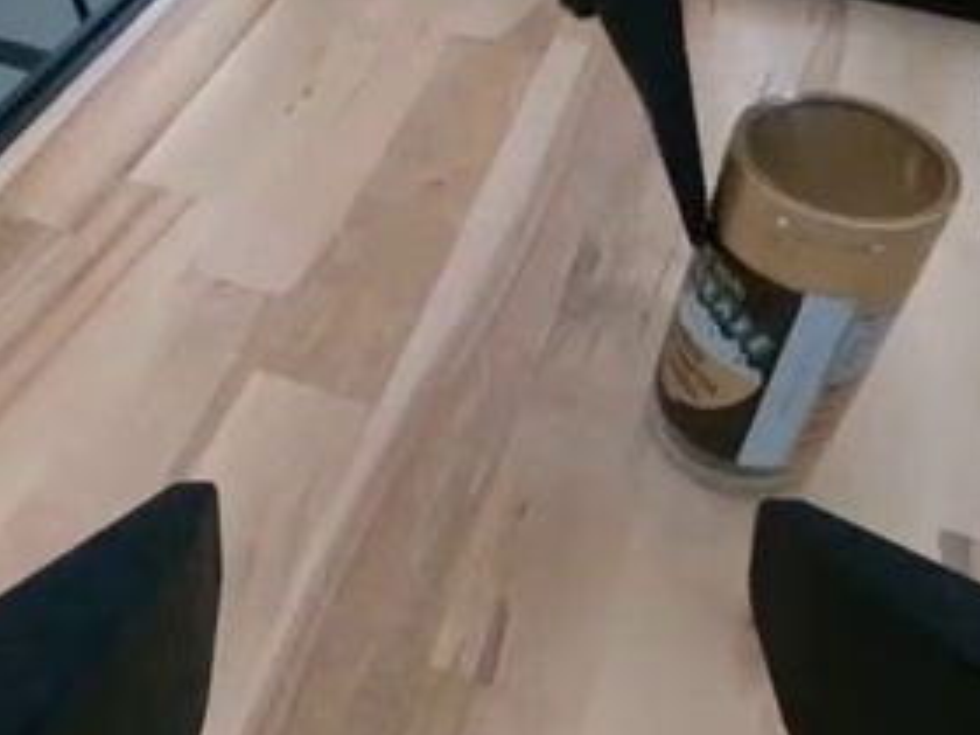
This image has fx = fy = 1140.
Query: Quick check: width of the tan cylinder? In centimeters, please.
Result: 5.4 centimeters.
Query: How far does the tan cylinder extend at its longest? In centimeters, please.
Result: 11.9 centimeters.
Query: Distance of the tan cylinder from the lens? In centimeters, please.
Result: 31.1 centimeters.
